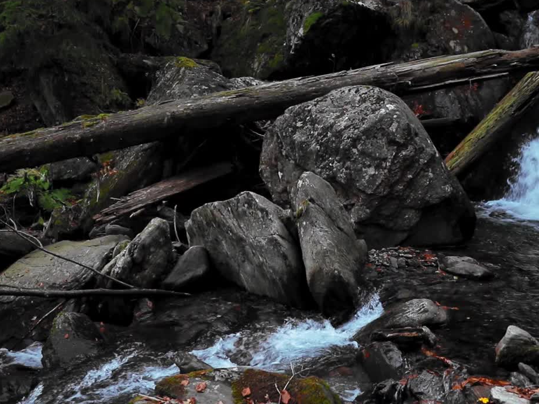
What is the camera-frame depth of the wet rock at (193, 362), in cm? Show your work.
Edge pixels: (179, 372), (212, 367)
Actual size across the view ~ 29.0 cm
Size in pixels = sqrt((212 - 179)**2 + (372 - 367)**2) = 33 px
Focal length ~ 520 px
Depth = focal length * actual size / size in pixels = 520 * 29.0 / 33 = 457.0 cm
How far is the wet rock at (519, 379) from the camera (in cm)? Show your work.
Edge pixels: (509, 376), (532, 384)
Actual size across the view ~ 18.4 cm
Size in pixels = sqrt((532 - 509)**2 + (384 - 376)**2) = 24 px
Depth = focal length * actual size / size in pixels = 520 * 18.4 / 24 = 398.7 cm
